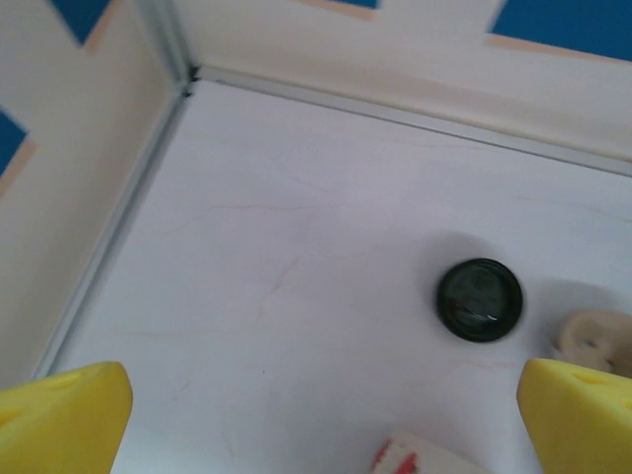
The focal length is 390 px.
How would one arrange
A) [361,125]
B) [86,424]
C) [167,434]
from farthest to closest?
[361,125] → [167,434] → [86,424]

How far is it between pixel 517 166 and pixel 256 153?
13.75 inches

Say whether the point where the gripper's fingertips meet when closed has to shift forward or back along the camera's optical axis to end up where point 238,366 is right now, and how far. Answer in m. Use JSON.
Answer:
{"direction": "forward", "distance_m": 0.322}

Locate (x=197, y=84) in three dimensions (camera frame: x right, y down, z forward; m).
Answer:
(-0.171, -0.218, 0.553)

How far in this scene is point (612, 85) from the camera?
446mm

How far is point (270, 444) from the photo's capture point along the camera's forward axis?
0.390 m

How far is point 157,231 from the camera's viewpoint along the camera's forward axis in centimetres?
46.9

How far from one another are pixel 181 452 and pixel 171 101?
0.459 meters

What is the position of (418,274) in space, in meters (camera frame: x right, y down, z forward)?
(0.120, 0.044, 0.458)

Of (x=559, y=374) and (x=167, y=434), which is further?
(x=167, y=434)

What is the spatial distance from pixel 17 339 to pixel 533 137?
26.59 inches

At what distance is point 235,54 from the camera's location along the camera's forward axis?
0.546 m

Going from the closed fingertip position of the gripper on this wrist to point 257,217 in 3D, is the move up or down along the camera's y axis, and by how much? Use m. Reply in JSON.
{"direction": "up", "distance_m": 0.058}

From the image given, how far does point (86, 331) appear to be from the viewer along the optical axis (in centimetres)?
42.5

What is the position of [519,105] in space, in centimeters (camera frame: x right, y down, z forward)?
(26.5, -17.1, 50.2)

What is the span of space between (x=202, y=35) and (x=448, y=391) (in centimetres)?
54.6

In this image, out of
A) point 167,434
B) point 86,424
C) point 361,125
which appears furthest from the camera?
point 361,125

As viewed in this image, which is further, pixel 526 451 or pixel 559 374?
pixel 526 451

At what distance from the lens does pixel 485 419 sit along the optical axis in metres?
0.403

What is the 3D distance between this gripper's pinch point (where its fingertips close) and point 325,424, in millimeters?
343

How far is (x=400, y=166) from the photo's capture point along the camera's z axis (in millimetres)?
511

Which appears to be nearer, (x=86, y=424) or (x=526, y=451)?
(x=86, y=424)

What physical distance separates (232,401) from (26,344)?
0.234 m

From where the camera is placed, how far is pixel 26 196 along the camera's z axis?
0.375 metres

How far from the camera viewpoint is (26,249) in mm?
389

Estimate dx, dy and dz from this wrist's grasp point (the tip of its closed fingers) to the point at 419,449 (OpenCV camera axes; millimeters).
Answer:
(95, 167, 271)

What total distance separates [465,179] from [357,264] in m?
0.187
